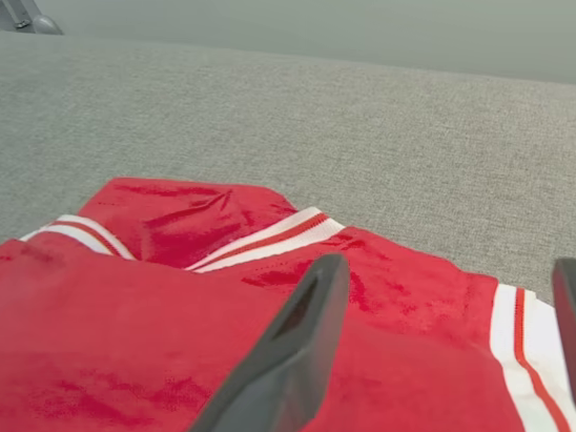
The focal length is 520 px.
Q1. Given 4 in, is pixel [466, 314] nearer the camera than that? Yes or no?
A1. No

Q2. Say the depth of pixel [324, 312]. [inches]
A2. Approximately 3.7 in.

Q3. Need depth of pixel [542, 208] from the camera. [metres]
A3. I'd say 0.233 m.

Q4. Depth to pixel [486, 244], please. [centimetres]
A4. Its depth is about 22.3 cm.

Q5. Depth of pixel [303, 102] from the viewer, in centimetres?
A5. That's 34.5 cm.

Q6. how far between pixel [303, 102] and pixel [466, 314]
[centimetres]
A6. I get 20.0 cm.

